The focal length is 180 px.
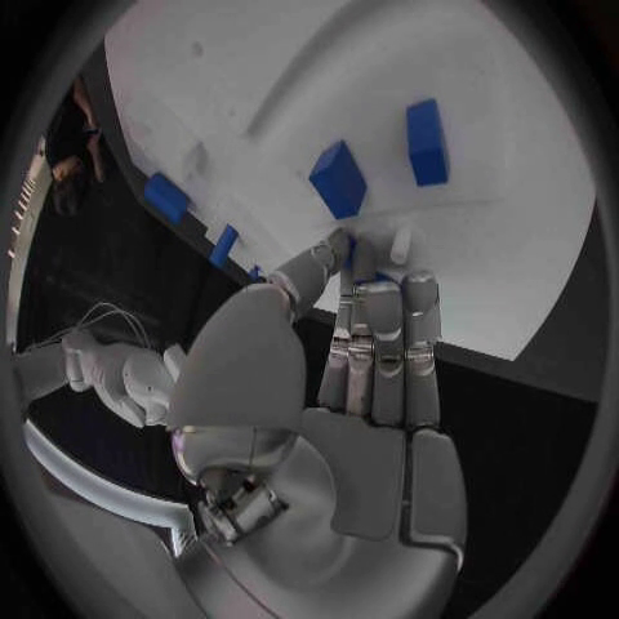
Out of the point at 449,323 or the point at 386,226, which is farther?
the point at 449,323

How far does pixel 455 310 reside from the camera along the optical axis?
11.2 centimetres

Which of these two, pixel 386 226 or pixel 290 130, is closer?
pixel 290 130

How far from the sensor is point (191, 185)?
151 mm

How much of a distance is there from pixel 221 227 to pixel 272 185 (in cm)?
11.7

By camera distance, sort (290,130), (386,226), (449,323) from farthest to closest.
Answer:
(449,323)
(386,226)
(290,130)

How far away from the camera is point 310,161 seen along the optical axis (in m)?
0.075

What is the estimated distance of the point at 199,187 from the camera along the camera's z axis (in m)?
0.149

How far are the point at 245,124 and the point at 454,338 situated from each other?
8.79 inches

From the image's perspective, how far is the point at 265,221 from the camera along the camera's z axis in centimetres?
15.0

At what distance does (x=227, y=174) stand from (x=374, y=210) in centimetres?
11.3

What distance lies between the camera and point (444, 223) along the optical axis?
66 mm

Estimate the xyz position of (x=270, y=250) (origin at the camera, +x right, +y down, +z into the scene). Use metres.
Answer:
(-0.045, -0.049, 0.182)

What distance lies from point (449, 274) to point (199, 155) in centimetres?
19.6

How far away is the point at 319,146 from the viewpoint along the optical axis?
0.065m

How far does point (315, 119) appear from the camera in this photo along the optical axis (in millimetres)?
54

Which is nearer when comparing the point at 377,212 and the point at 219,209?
the point at 377,212

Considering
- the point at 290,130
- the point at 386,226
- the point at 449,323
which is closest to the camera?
the point at 290,130

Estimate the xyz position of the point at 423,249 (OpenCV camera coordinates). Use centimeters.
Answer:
(6.4, -2.7, 8.7)

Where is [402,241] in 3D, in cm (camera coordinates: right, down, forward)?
(4.8, -2.8, 8.4)

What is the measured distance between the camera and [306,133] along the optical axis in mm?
62

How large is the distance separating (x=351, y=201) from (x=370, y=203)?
22 mm

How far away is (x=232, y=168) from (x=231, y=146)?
0.019 m
